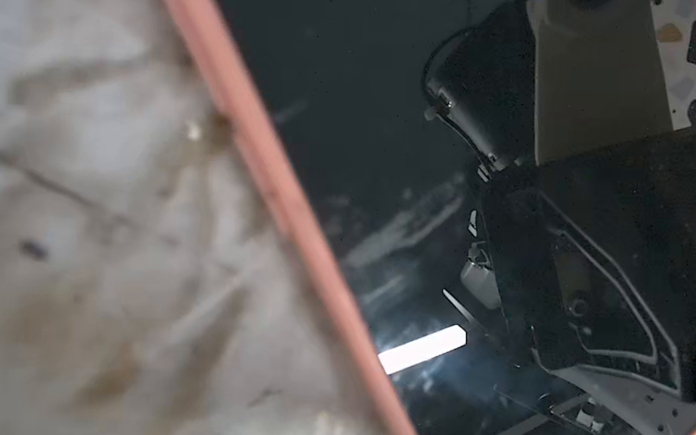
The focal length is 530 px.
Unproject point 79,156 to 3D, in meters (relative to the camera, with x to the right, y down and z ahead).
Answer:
(-0.027, -0.006, 0.065)

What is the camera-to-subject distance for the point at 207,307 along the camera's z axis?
7.2 centimetres

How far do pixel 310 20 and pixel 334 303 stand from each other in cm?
3.4

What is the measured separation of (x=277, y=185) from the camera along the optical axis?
7.1 centimetres

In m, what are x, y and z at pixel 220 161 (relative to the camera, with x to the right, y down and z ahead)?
(-0.014, -0.006, 0.069)

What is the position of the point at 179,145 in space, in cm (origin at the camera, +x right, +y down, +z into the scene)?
(-1.8, -0.7, 6.8)

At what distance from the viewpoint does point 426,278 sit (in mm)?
80

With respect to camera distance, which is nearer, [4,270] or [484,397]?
[4,270]

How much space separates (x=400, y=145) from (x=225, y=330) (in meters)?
0.032

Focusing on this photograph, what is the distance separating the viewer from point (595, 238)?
0.088 m

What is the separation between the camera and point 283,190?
0.233ft

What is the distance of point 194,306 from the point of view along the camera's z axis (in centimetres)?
7.1

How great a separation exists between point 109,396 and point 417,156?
0.047 meters

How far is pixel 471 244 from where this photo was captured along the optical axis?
0.082m

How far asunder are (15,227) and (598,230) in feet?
0.265

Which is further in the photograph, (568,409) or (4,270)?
(568,409)

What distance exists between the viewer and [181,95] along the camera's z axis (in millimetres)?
67

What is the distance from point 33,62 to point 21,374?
0.100ft

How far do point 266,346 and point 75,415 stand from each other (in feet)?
0.070

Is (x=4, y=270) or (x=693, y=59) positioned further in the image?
(x=693, y=59)

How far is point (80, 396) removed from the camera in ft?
0.227
